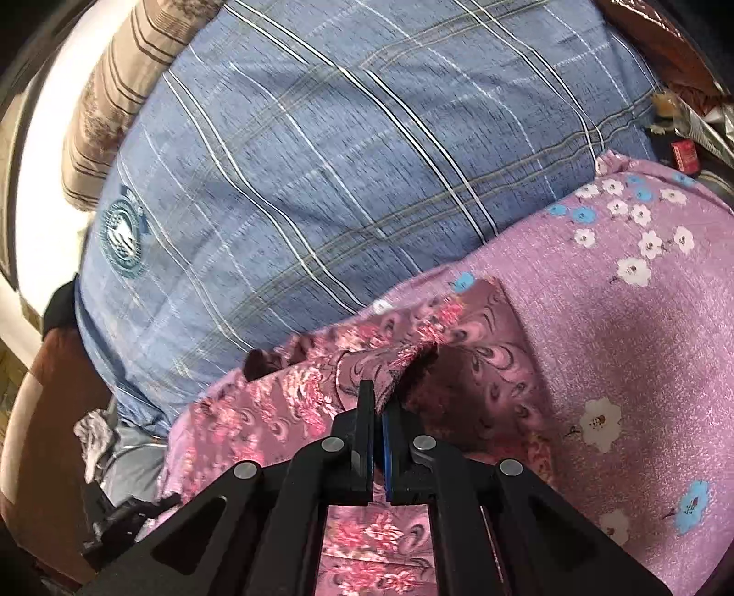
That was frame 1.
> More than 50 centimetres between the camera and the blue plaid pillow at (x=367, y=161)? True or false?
False.
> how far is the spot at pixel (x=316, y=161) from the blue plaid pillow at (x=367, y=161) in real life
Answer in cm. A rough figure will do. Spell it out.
Five centimetres.
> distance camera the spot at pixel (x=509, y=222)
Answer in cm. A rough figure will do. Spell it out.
Twenty-two centimetres.
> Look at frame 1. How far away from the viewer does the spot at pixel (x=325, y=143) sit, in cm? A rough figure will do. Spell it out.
Twenty-one centimetres.
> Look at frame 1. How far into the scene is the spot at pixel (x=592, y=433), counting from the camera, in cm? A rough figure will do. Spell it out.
Nine centimetres.
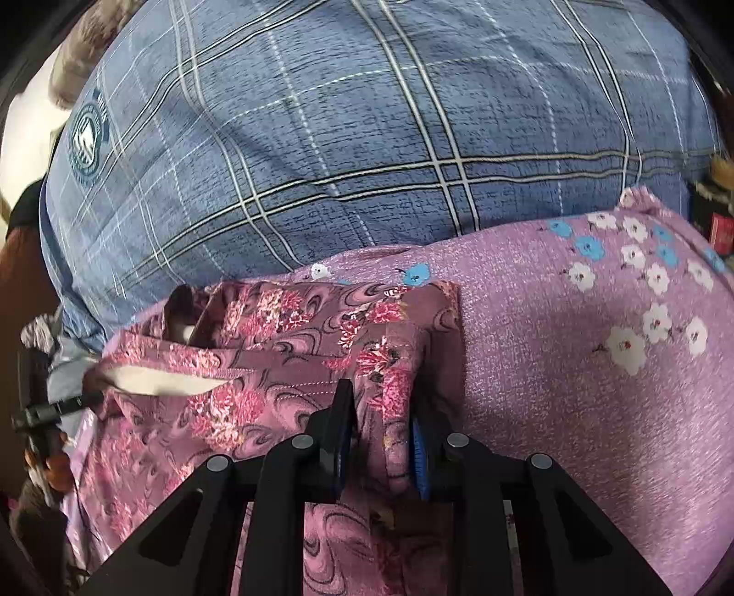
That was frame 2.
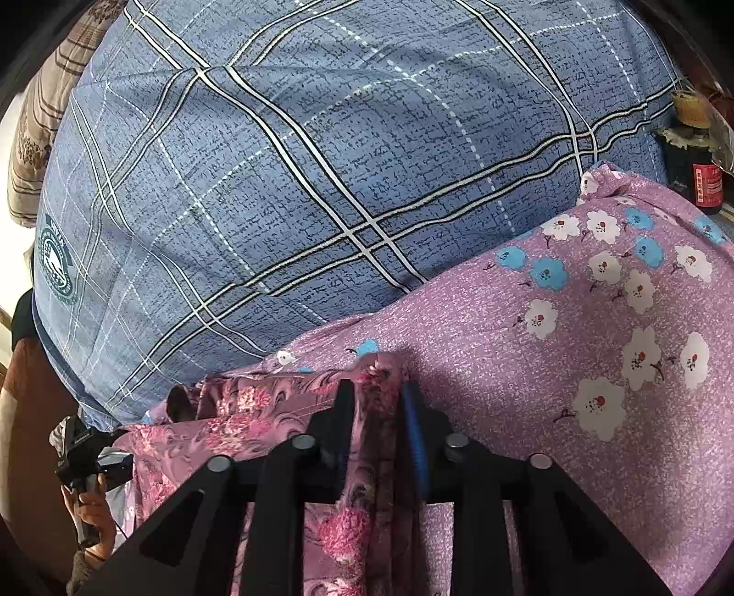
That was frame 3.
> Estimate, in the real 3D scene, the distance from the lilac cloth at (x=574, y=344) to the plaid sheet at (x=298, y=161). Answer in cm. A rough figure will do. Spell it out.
Sixteen centimetres.
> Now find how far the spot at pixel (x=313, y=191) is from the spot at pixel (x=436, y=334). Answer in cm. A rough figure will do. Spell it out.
Ten centimetres.
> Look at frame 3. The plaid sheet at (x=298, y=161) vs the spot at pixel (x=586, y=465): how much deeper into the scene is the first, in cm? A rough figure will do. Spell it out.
Six centimetres.
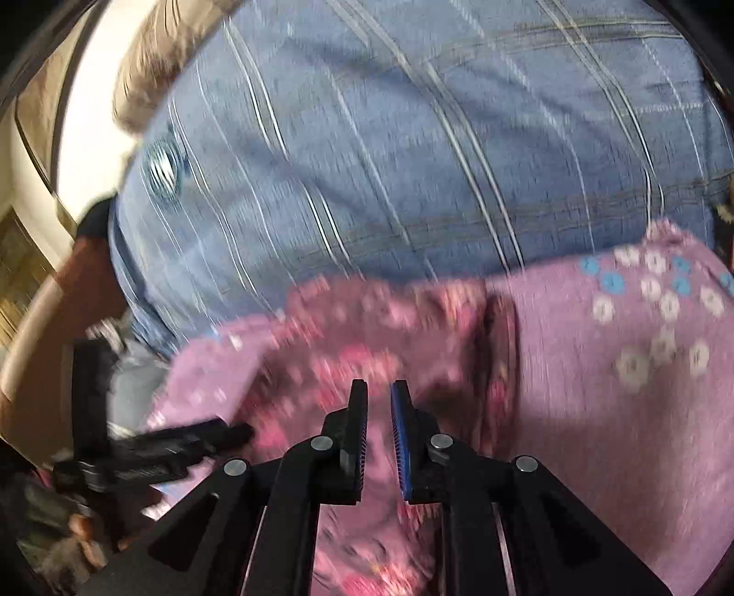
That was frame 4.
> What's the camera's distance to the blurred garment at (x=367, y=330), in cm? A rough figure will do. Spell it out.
Twenty-one centimetres.
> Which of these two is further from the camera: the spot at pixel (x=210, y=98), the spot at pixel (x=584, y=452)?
The spot at pixel (x=210, y=98).
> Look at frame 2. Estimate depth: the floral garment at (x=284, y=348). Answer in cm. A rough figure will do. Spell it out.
Eighteen centimetres.
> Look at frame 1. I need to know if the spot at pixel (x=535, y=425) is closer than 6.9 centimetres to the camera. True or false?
False.
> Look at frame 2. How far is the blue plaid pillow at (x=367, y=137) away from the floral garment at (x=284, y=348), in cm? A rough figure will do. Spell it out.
Fourteen centimetres.
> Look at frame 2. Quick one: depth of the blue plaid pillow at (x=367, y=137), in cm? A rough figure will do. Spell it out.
Fifteen centimetres.
